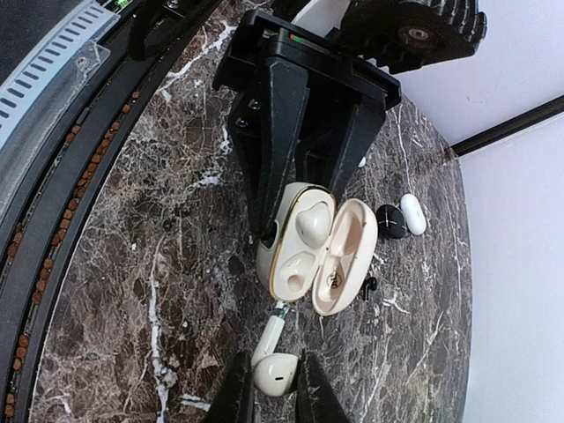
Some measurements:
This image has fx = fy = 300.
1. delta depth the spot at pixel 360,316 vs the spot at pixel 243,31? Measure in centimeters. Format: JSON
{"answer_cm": 20.1}
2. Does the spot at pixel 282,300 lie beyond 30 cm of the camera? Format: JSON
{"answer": false}
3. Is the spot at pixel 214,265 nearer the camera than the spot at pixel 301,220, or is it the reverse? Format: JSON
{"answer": "spot at pixel 301,220"}
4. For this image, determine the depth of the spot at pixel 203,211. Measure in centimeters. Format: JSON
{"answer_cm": 25.3}
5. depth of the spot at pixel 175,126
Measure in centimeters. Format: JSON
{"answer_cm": 25.9}
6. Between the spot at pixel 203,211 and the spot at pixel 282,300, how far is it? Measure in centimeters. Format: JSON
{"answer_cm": 14.4}
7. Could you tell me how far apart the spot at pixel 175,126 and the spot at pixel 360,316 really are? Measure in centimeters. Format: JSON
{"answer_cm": 28.6}
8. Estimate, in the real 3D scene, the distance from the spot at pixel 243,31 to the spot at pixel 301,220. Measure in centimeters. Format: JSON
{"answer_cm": 9.5}
